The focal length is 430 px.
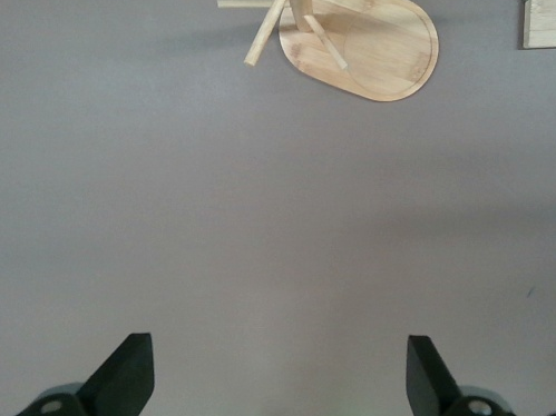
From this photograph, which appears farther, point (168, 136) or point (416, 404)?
point (168, 136)

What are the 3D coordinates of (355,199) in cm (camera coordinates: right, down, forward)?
(11.5, -1.2, 63.1)

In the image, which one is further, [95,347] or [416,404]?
[95,347]

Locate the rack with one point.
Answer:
(331,20)

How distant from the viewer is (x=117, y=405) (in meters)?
0.128

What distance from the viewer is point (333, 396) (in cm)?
70.6

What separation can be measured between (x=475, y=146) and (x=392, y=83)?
0.150 meters

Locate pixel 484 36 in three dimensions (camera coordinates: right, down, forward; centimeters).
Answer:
(28.2, -23.5, 56.4)

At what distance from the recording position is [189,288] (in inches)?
26.99

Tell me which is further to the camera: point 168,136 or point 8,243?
point 8,243

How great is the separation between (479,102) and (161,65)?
0.452 meters

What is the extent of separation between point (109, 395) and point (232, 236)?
53.9cm

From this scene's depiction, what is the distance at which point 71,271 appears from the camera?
2.288ft

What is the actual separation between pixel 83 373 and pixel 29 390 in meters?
0.101

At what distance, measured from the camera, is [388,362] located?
68.4cm

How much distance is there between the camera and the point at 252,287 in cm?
67.6

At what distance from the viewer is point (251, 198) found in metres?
0.645

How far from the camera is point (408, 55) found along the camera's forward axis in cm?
57.0
